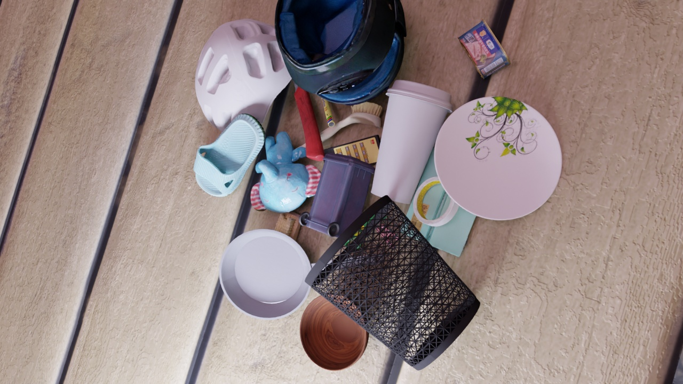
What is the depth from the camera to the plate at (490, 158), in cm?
89.8
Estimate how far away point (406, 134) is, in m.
0.890
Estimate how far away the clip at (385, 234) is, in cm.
99.2
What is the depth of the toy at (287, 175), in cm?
106.0
